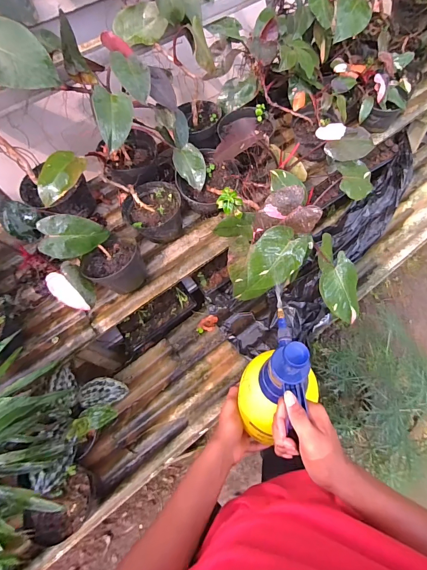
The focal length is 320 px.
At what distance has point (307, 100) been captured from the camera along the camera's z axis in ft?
3.38

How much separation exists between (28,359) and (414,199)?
61.03 inches

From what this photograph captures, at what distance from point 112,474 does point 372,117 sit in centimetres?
148.7

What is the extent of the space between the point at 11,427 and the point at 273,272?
61.2 centimetres

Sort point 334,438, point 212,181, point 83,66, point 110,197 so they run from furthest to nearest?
point 110,197, point 212,181, point 83,66, point 334,438

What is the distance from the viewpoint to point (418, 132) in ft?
4.35

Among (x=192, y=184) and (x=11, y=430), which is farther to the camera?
(x=192, y=184)

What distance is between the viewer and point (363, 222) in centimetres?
129.8

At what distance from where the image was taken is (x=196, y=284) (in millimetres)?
1299

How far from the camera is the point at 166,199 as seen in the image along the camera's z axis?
1.01m

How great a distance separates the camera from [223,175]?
1.00 meters

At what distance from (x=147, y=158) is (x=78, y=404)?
804 mm

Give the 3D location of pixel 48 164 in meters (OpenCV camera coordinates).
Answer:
(-0.390, -0.298, 0.798)

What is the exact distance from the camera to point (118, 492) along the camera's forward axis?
3.628 feet

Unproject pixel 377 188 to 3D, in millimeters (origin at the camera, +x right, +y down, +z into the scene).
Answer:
(741, -442, 1347)

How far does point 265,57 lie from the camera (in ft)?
3.07

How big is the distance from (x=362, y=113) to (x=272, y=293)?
0.72m

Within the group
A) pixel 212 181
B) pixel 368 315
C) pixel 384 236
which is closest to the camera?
pixel 212 181

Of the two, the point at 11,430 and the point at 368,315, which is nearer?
the point at 11,430

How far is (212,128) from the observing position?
105.6 cm

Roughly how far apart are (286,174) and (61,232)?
0.60 m

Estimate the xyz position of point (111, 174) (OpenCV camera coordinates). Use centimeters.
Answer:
(-31.6, -35.9, 103.5)
